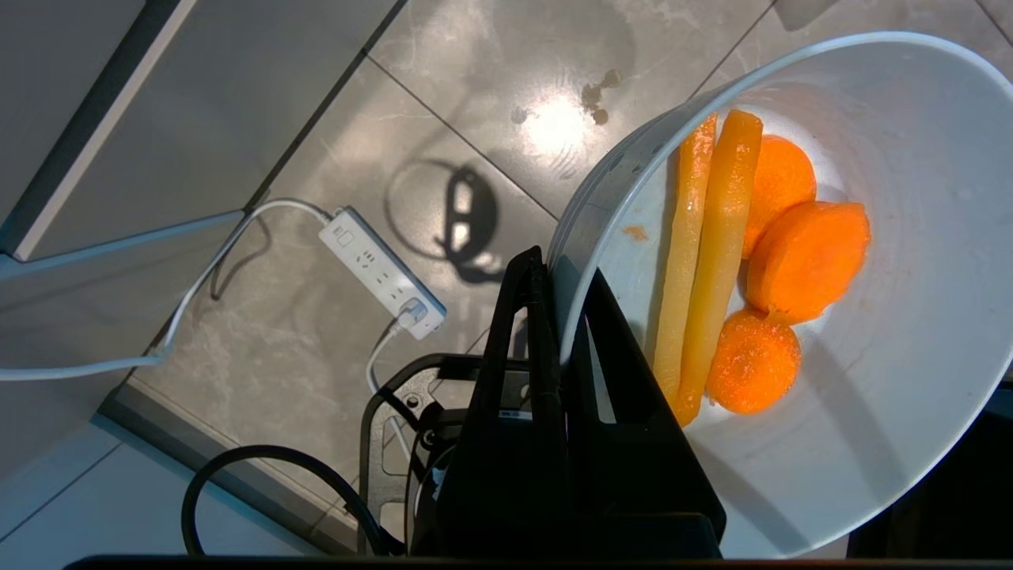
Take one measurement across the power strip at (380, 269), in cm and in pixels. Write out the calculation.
True size ≈ 20.8 cm
Edge pixels: (333, 220), (436, 328)
Apparent size = √((436 - 333)² + (328 - 220)²) = 149 px
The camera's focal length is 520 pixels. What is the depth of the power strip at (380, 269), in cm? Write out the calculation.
Depth = focal length × true size / apparent size = 520 × 20.8 / 149 = 72.6 cm
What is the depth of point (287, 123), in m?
0.564
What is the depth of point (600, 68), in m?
0.698
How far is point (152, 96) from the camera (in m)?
0.320
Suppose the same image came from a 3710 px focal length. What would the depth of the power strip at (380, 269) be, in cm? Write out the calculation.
Depth = focal length × true size / apparent size = 3710 × 20.8 / 149 = 517.9 cm
